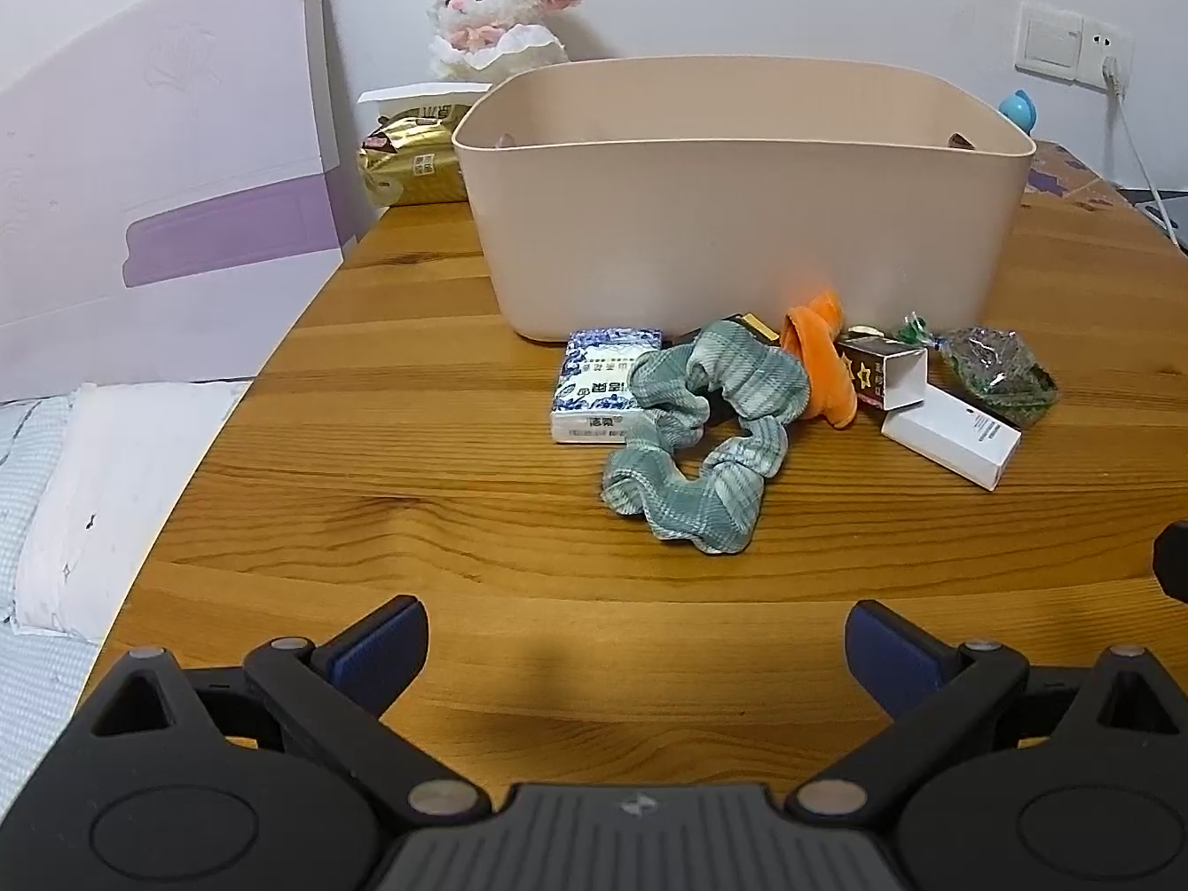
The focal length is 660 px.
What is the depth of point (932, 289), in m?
0.313
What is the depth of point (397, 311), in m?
0.409
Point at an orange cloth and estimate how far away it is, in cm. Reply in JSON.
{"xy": [821, 369], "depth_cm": 29.2}
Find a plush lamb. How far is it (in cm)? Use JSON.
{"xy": [501, 10], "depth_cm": 52.2}
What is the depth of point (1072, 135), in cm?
64.9
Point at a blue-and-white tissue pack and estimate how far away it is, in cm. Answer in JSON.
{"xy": [603, 396], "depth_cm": 29.6}
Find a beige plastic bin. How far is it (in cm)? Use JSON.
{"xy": [745, 223], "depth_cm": 28.9}
